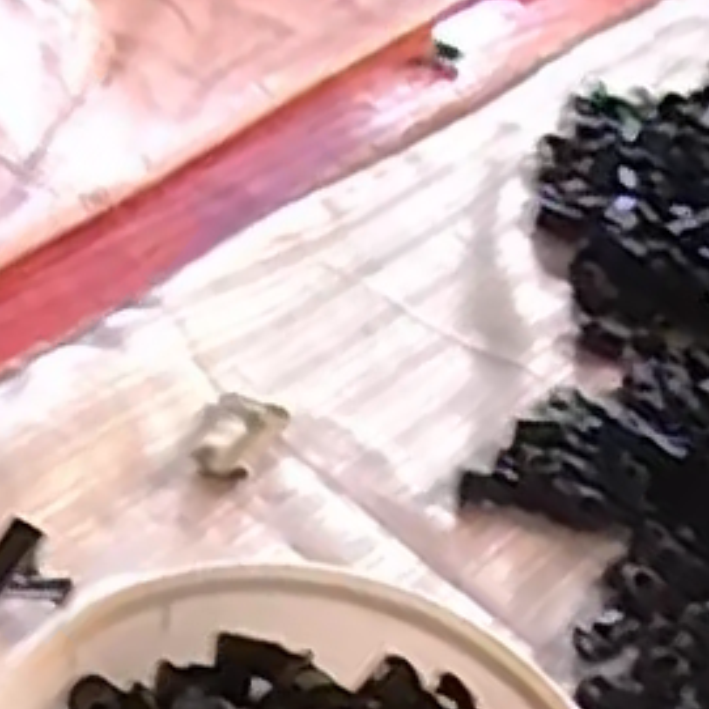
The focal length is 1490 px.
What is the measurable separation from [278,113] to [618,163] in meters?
0.153

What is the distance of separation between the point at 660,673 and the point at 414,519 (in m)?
0.099

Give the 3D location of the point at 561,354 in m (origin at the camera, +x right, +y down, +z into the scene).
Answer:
(0.078, 0.001, 0.585)

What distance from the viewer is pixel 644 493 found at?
515 millimetres

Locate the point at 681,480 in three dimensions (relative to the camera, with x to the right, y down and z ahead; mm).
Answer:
(111, 44, 518)

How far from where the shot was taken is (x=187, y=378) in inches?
21.20

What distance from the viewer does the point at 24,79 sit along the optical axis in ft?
2.306

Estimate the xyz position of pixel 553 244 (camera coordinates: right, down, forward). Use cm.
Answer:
(8.1, -4.4, 63.3)

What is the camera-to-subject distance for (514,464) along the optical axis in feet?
1.724

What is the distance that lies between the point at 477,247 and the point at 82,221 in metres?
0.164

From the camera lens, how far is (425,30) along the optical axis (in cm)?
78.5

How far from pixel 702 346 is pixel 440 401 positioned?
10.8cm

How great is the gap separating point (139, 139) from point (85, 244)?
79 mm

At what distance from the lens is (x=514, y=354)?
22.89 inches

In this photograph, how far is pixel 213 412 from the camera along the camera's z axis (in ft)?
1.750

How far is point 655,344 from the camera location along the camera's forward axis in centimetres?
59.4

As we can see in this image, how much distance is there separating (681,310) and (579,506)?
0.120 metres

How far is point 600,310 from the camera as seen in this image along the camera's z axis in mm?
606
